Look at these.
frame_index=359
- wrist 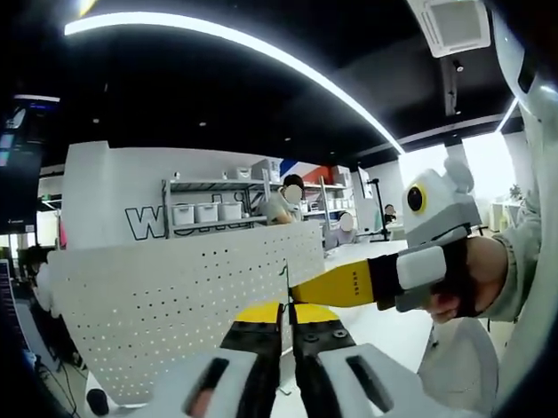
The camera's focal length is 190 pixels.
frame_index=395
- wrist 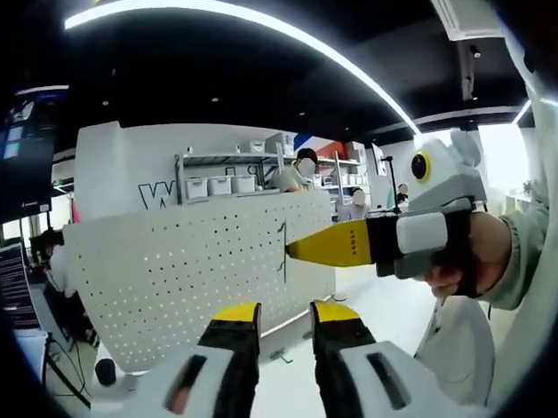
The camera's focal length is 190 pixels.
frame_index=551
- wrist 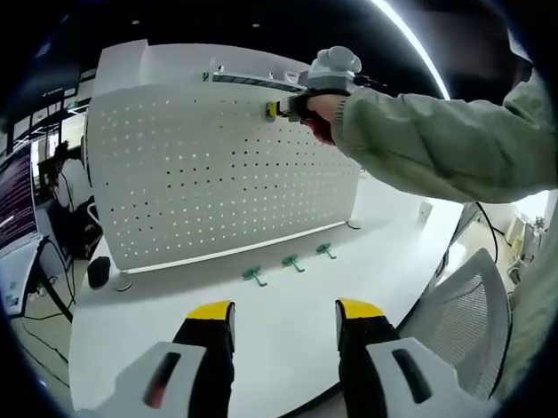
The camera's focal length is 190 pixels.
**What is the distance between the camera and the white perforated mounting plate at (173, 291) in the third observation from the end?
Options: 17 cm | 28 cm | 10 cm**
28 cm

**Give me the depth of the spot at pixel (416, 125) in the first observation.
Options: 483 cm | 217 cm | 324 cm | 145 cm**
324 cm

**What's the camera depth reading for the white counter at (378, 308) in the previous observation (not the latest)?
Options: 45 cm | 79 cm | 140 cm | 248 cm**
45 cm

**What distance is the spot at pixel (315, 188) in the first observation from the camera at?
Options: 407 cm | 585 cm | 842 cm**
407 cm

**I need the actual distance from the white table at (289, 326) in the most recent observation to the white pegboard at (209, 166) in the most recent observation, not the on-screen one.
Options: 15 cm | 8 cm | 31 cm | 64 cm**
31 cm

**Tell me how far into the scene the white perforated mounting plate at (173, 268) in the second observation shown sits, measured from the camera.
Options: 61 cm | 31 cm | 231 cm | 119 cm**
31 cm

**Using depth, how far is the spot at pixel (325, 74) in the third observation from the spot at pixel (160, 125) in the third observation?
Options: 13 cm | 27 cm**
27 cm

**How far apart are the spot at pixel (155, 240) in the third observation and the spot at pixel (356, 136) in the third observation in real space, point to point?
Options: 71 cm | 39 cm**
39 cm

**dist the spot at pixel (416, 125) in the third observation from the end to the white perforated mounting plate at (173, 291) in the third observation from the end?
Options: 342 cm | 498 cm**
498 cm

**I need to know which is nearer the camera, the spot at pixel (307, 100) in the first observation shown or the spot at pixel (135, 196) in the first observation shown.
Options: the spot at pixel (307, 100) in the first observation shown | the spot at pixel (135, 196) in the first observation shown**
the spot at pixel (135, 196) in the first observation shown

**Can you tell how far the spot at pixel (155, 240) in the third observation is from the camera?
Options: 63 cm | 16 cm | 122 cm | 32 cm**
32 cm

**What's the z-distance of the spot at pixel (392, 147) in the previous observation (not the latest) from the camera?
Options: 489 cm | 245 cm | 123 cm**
489 cm

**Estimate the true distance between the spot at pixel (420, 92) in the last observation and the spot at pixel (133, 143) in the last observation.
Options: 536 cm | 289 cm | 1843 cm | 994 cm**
536 cm

